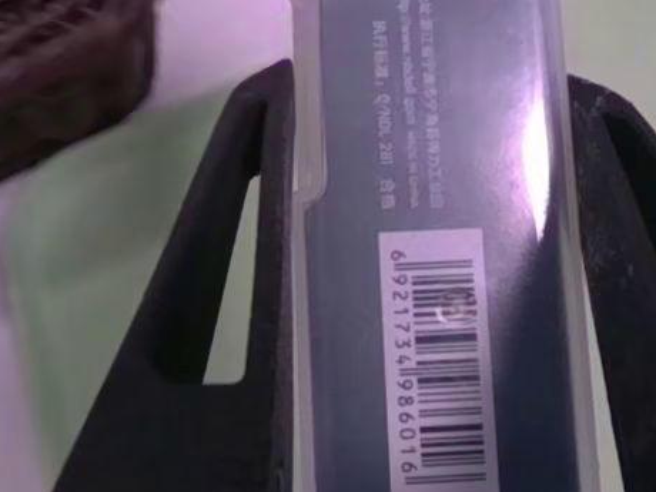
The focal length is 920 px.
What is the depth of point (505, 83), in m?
0.155
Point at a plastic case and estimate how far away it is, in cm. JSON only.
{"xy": [447, 421], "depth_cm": 14.5}
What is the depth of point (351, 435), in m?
0.145
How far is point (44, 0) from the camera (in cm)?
34.5
